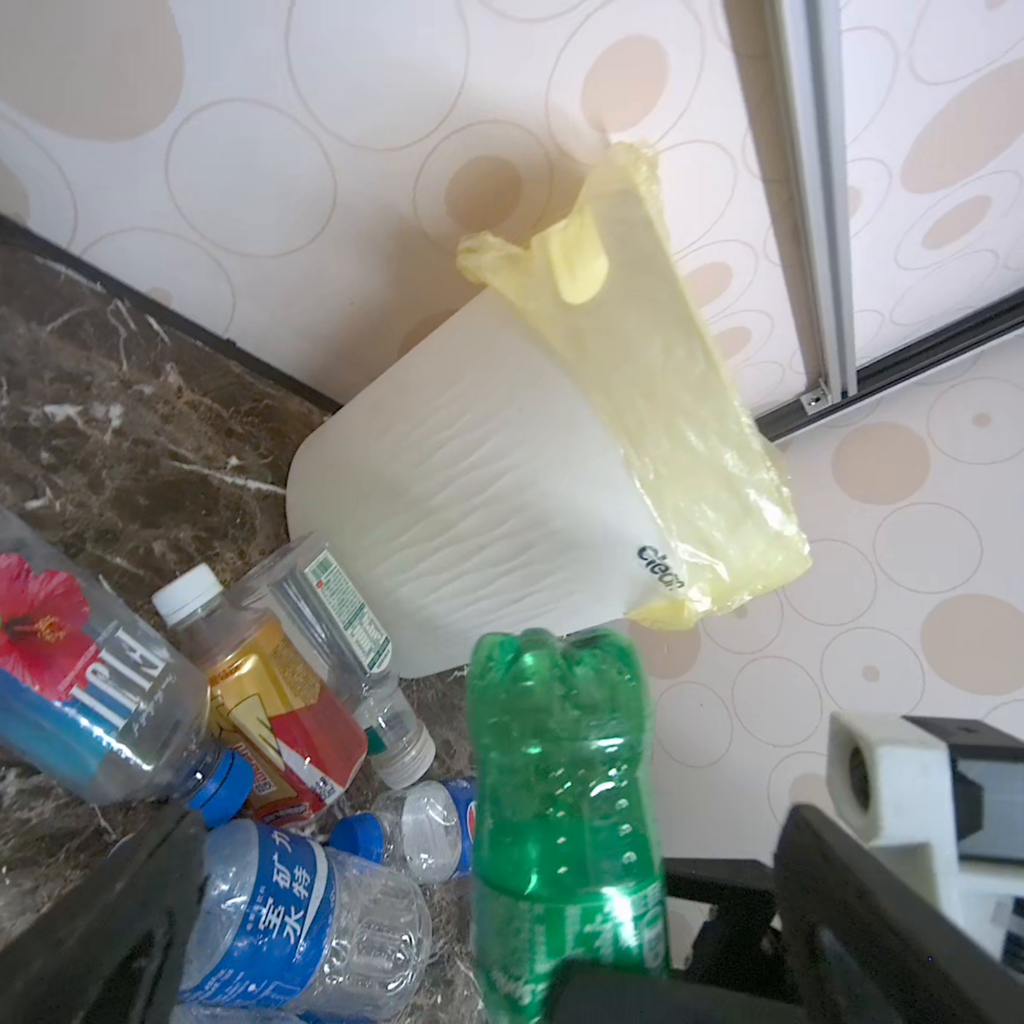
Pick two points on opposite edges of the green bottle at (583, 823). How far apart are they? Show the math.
Real size ≈ 5.5 cm
Edges: (476, 828), (655, 821)
Size in the image = √((655 − 476)² + (828 − 821)²) = 179 px
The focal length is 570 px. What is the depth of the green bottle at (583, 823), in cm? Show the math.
Distance = focal length × real size ÷ size in the image = 570 × 5.5 ÷ 179 = 17.5 cm
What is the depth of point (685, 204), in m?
0.467
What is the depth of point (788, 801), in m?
0.708
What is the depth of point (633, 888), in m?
0.164
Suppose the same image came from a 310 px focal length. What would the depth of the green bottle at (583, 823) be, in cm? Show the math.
Distance = focal length × real size ÷ size in the image = 310 × 5.5 ÷ 179 = 9.5 cm
